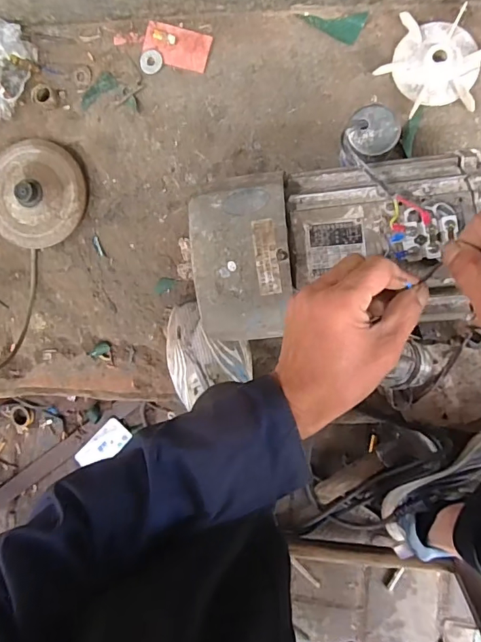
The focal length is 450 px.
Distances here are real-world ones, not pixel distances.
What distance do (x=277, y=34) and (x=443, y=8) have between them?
20.2 cm

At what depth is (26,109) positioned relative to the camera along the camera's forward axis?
0.611 metres

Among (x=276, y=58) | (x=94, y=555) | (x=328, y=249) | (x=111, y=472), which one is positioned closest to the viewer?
(x=94, y=555)

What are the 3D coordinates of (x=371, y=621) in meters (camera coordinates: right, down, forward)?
(0.217, 0.493, 0.809)

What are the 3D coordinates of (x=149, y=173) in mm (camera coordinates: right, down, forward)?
(-124, -200, 595)

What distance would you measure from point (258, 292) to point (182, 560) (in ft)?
0.716

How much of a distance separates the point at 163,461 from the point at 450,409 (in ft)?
1.347

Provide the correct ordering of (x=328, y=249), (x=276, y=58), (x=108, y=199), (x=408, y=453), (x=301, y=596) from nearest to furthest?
(x=328, y=249), (x=276, y=58), (x=108, y=199), (x=408, y=453), (x=301, y=596)

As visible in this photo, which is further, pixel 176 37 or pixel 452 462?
pixel 452 462

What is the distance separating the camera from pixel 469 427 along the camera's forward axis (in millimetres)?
592

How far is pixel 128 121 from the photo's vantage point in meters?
0.587

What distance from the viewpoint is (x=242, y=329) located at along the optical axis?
1.450ft

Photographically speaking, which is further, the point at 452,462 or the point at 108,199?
the point at 452,462

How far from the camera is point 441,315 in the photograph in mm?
430

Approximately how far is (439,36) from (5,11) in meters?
0.543

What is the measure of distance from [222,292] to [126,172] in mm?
286

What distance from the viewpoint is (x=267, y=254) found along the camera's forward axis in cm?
40.3

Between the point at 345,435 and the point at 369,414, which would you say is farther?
the point at 345,435

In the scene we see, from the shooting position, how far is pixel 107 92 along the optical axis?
1.928 ft

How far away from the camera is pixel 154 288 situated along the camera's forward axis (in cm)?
62.0

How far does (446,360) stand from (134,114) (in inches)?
20.17

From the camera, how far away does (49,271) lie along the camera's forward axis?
63.8cm

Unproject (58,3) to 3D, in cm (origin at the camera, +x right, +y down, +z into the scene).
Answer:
(-22.9, -40.0, 53.2)
